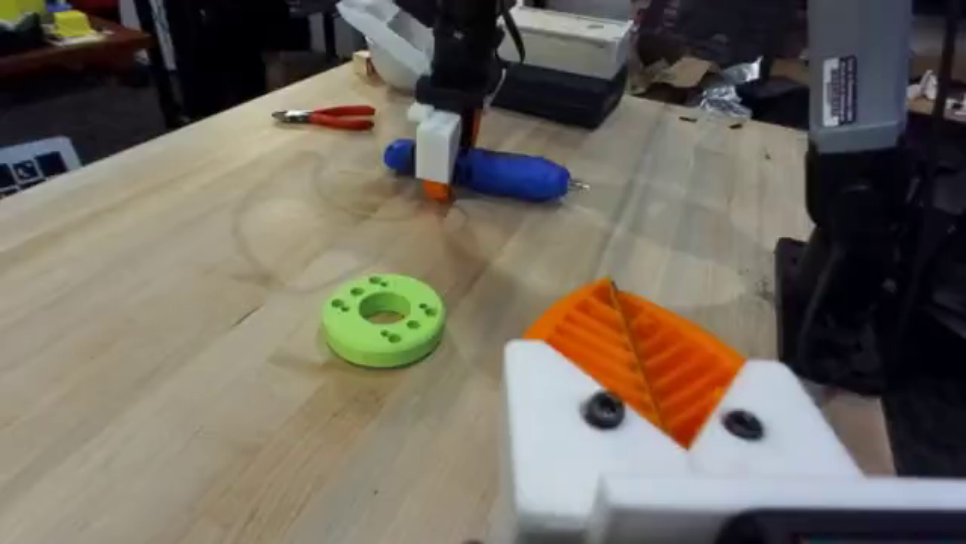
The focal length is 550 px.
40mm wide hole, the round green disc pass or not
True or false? false
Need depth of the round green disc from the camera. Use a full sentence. From the lens, the round green disc is about 416mm away.
